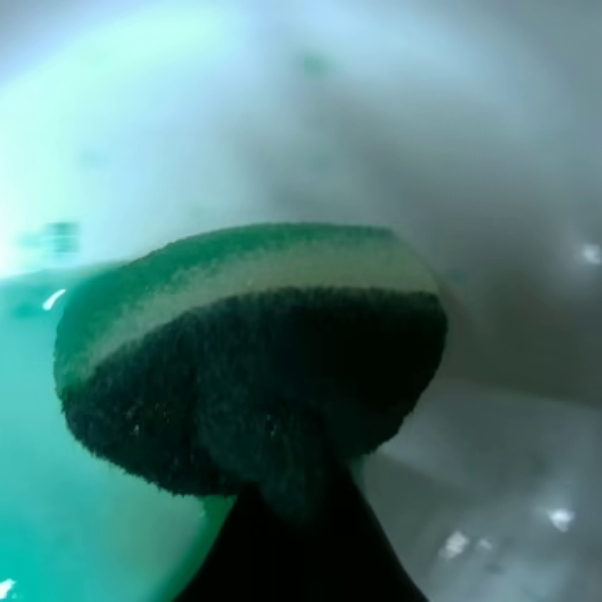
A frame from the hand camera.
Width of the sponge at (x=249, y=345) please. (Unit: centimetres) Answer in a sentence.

The sponge at (x=249, y=345) has a width of 6.3 cm.

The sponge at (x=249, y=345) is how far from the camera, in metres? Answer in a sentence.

The sponge at (x=249, y=345) sits 0.089 m from the camera.

